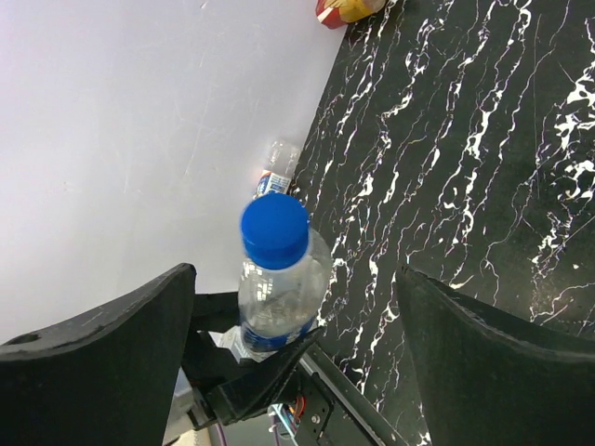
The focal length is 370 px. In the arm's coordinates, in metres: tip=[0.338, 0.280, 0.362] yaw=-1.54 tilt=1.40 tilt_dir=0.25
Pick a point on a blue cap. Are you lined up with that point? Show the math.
Blue cap: at (275, 218)
Going straight down, the gripper lands at: (591, 336)
Error right in the picture ~ -0.001 m
Error up in the picture ~ 0.023 m
Picture right, in the arm's axes = (cos(yaw), sin(yaw)) = (cos(-1.54), sin(-1.54)) = (0.031, -1.000)
Picture up, in the arm's axes = (-sin(yaw), cos(yaw)) = (1.000, 0.031)
Move = error right * picture right + error up * picture up = -0.001 * (0.031, -1.000) + 0.023 * (1.000, 0.031) = (0.023, 0.002) m
Target = tip + move = (0.338, 0.280) + (0.023, 0.002) = (0.361, 0.282) m
Length of the move = sqrt(0.023**2 + 0.002**2) = 0.023 m
Lined up (within 0.02 m)? 0.023 >= 0.02, so no
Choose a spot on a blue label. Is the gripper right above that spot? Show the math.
Blue label: at (258, 344)
Going straight down, the gripper lands at: (591, 336)
Error right in the picture ~ -0.118 m
Error up in the picture ~ -0.012 m
Picture right, in the arm's axes = (cos(yaw), sin(yaw)) = (cos(-1.54), sin(-1.54)) = (0.031, -1.000)
Picture up, in the arm's axes = (-sin(yaw), cos(yaw)) = (1.000, 0.031)
Move = error right * picture right + error up * picture up = -0.118 * (0.031, -1.000) + (-0.012) * (1.000, 0.031) = (-0.016, 0.118) m
Target = tip + move = (0.338, 0.280) + (-0.016, 0.118) = (0.322, 0.398) m
Length of the move = sqrt((-0.016)**2 + 0.118**2) = 0.119 m
Lined up (within 0.02 m)? 0.119 >= 0.02, so no
